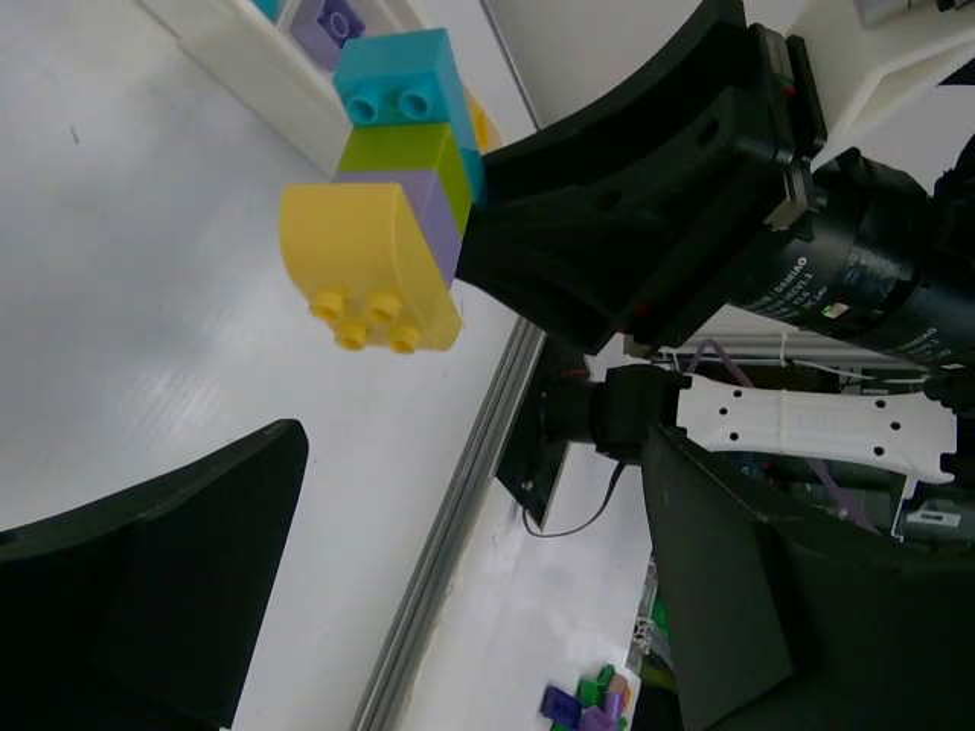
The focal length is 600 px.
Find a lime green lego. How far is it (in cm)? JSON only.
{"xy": [415, 145], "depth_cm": 17.2}
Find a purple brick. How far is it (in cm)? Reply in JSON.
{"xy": [421, 183], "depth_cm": 16.4}
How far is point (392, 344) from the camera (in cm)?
16.5
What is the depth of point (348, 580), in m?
0.40
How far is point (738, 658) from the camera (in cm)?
8.7
